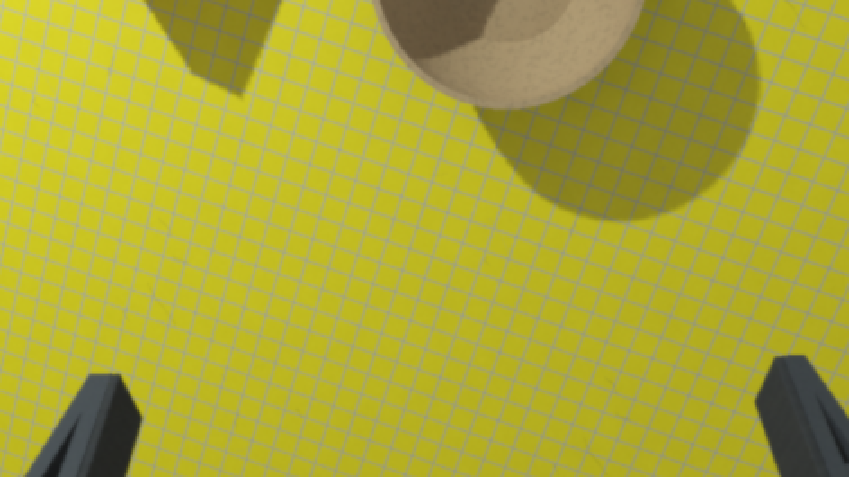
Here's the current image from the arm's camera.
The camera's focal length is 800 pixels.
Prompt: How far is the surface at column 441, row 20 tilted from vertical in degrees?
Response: 47

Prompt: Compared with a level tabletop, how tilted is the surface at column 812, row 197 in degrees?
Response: 0

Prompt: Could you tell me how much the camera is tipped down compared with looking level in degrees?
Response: 73

